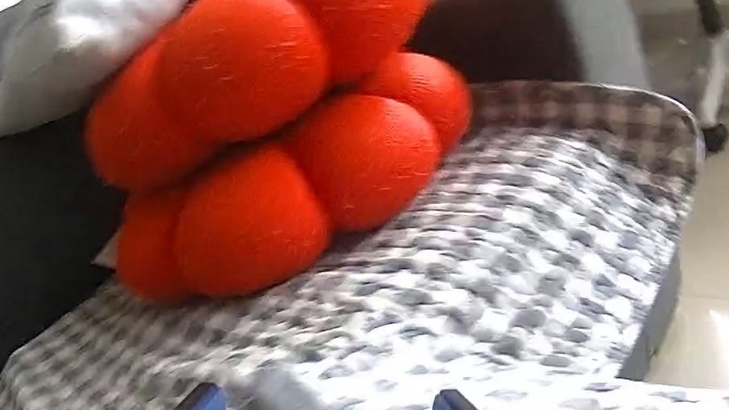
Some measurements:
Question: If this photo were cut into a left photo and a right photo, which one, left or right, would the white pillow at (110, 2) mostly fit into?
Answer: left

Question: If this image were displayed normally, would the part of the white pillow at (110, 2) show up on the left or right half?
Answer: left

